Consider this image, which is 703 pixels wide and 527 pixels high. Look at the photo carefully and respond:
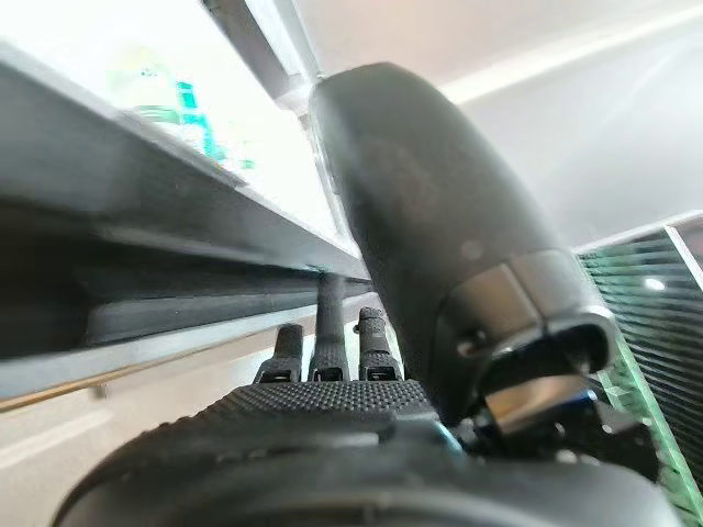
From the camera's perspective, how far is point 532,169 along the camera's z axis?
26.29 inches

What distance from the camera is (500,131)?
67.1 cm
